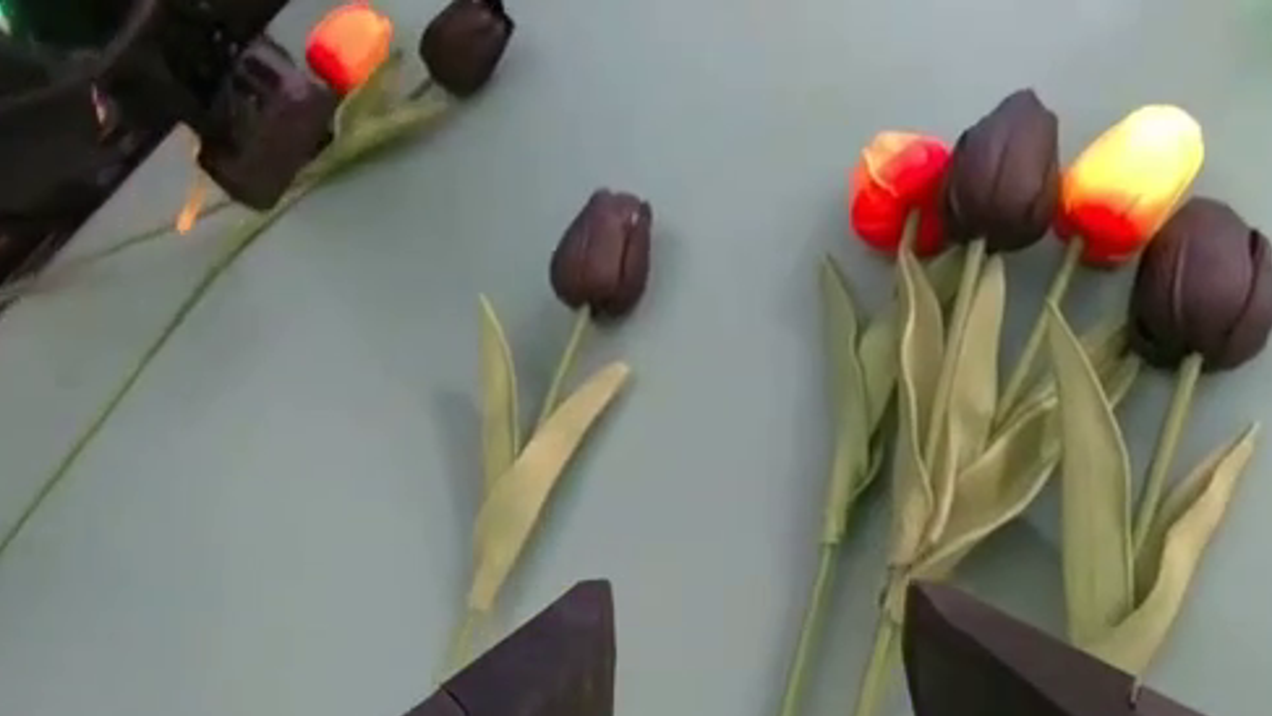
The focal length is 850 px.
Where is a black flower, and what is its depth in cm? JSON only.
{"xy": [1208, 278], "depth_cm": 21.2}
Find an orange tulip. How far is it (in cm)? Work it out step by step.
Location: (899, 171)
Edge pixels: (897, 246), (901, 131)
Span in pixels = √((901 − 897)² + (246 − 131)²) = 115 px
Physical span ≈ 3.6 cm
Distance = focal length × physical span ÷ span in pixels = 850 × 3.6 ÷ 115 = 26.6 cm
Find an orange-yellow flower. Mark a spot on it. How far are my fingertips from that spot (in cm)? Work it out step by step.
Where the fingertips would meet: pixel (781, 614), depth ≈ 10.9 cm
Orange-yellow flower: pixel (1132, 173), depth ≈ 23.0 cm
Ahead = object depth − fingertip depth = 23.0 − 10.9 = 12.1 cm
Right of the fingertips ≈ 10.8 cm
Down from the fingertips ≈ -9.9 cm
Total distance = √(ahead² + right² + down²) = √(12.1² + 10.8² + (-9.9)²) = 19.0 cm
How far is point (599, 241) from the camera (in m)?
0.29
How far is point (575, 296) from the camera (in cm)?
30.0
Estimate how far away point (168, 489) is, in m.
0.38
